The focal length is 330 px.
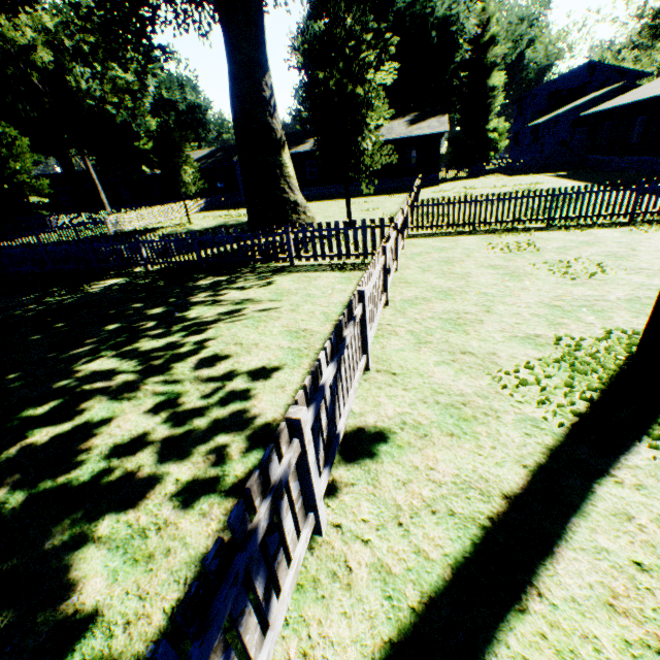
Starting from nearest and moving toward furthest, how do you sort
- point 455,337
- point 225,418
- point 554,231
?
point 225,418
point 455,337
point 554,231

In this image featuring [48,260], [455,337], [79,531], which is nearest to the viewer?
[79,531]

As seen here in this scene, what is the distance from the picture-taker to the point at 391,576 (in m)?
2.48

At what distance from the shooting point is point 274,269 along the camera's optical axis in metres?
10.8

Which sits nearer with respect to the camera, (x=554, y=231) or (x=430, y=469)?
(x=430, y=469)

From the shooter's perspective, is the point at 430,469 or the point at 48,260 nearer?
the point at 430,469

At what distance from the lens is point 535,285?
23.7 ft

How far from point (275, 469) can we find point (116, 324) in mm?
7572

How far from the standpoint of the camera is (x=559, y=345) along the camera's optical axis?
5.00 metres

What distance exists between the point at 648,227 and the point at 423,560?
42.7ft

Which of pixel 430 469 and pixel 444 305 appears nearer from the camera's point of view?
pixel 430 469

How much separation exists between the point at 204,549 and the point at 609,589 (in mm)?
3047

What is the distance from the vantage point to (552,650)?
203cm

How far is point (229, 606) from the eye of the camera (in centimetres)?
154

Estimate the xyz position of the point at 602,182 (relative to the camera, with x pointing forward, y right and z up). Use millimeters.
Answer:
(21484, 17758, 9634)

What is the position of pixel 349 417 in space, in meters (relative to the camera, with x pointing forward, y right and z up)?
(4.10, 0.24, -1.08)

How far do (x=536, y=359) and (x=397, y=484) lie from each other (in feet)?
9.69

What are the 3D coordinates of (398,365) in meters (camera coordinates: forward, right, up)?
(5.00, 1.04, -0.54)

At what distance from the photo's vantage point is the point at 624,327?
520cm

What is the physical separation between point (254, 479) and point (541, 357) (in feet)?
15.0

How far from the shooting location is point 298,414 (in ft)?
7.46

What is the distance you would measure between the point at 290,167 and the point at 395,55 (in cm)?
3127

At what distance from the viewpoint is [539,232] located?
448 inches
